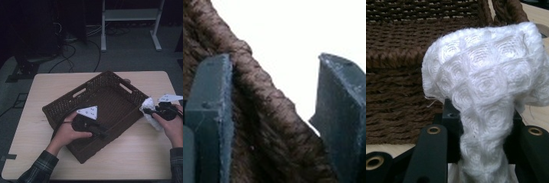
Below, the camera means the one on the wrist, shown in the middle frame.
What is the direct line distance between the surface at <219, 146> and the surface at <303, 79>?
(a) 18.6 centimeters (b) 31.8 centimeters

a

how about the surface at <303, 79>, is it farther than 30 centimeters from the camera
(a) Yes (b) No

b

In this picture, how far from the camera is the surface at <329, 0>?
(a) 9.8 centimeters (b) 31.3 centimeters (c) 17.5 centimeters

b

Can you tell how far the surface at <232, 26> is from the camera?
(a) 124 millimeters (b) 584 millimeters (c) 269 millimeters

c

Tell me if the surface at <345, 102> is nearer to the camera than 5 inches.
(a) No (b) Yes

b

